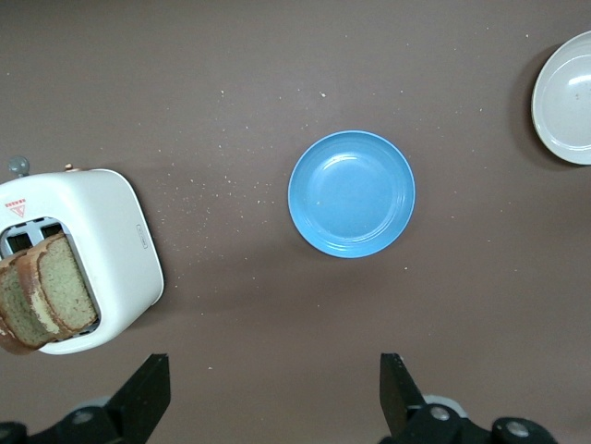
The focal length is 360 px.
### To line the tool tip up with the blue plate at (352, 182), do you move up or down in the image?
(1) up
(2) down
1

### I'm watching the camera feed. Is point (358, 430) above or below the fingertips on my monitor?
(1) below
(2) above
1

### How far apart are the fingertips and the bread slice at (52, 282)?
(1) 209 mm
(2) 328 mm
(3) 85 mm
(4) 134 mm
2

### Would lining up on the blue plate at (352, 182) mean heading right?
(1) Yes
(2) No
1

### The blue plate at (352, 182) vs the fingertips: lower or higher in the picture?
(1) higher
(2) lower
1

